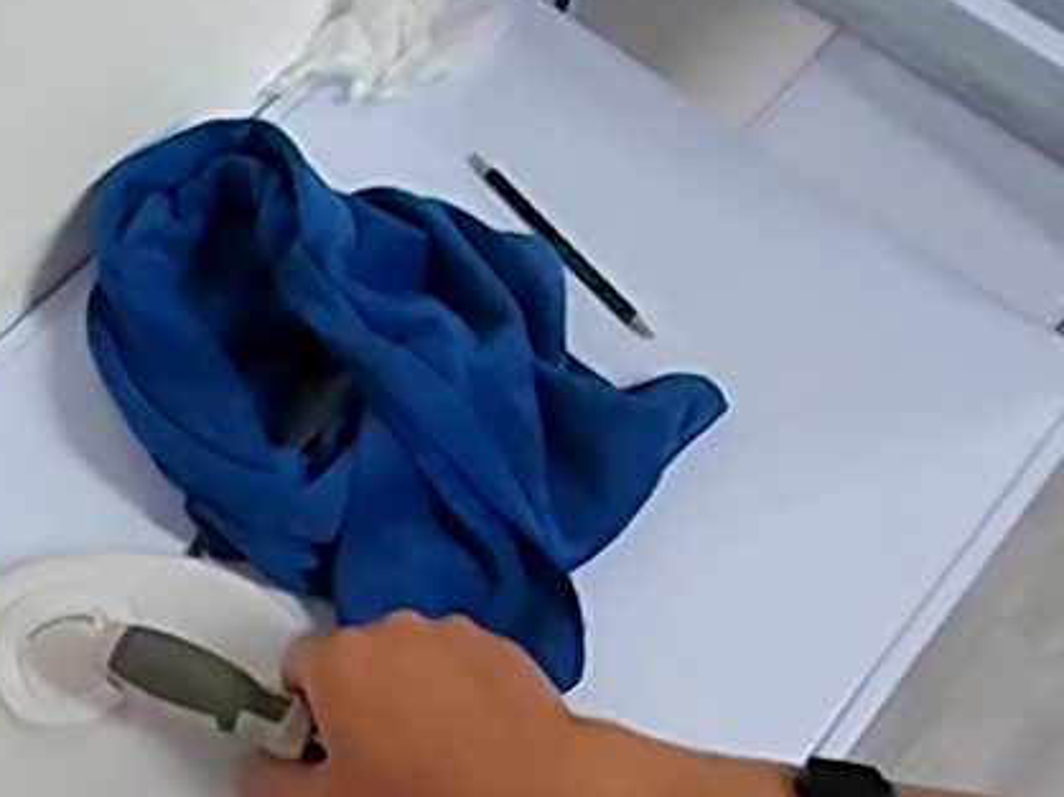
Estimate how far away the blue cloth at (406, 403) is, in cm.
67.3
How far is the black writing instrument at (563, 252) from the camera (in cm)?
75.6
